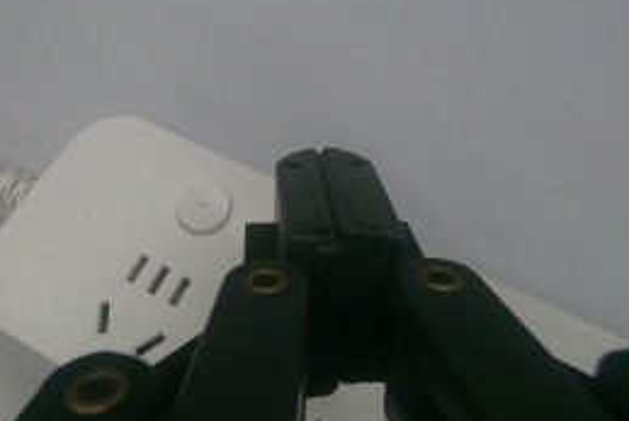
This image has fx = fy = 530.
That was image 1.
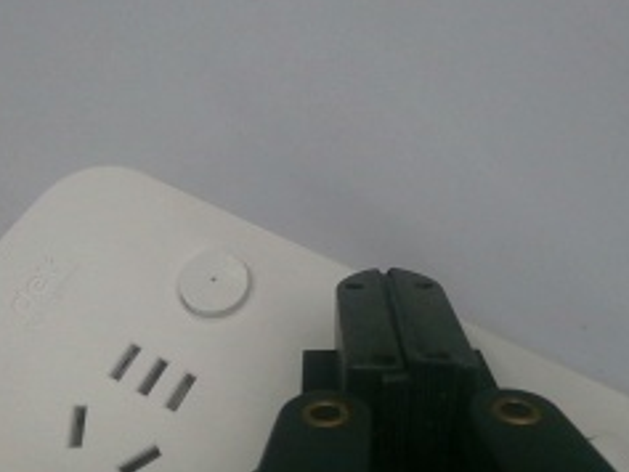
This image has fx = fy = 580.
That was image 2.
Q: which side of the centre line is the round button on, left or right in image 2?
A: left
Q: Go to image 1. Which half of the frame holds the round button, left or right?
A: left
